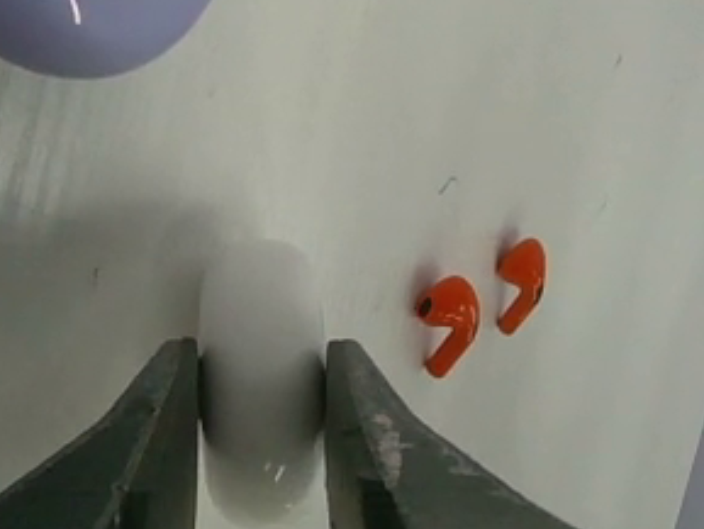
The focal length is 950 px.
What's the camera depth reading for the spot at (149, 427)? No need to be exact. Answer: 10 cm.
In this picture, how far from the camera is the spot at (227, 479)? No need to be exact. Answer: 14 cm.
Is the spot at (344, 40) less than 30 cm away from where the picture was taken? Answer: Yes.
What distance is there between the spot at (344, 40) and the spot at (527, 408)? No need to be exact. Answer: 20 cm.
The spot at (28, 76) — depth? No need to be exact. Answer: 13 cm.
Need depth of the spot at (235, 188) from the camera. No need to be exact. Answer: 18 cm.
